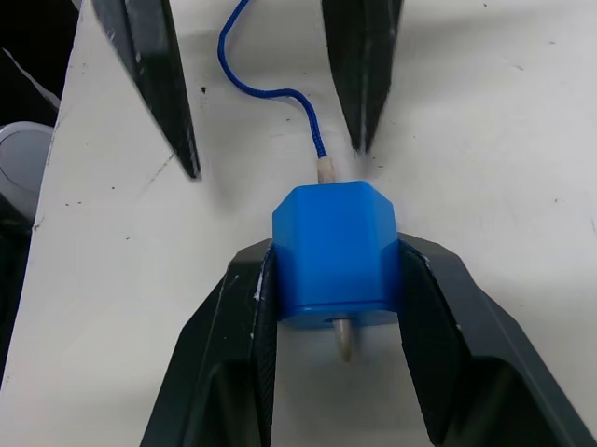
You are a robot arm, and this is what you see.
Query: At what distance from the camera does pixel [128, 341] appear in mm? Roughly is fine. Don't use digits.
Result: Ninety-nine millimetres
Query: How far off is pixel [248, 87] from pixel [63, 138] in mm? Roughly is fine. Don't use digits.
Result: Seventy millimetres
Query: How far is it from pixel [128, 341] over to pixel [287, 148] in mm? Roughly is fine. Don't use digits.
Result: Seventy-four millimetres
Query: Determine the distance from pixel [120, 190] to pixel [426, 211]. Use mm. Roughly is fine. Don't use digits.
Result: Ninety-eight millimetres
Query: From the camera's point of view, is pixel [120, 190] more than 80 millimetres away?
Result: Yes
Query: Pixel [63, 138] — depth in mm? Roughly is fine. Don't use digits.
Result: One hundred thirty-two millimetres
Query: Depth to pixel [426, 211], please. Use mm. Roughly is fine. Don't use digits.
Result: One hundred seven millimetres
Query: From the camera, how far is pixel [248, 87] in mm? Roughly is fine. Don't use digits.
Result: One hundred thirty-two millimetres
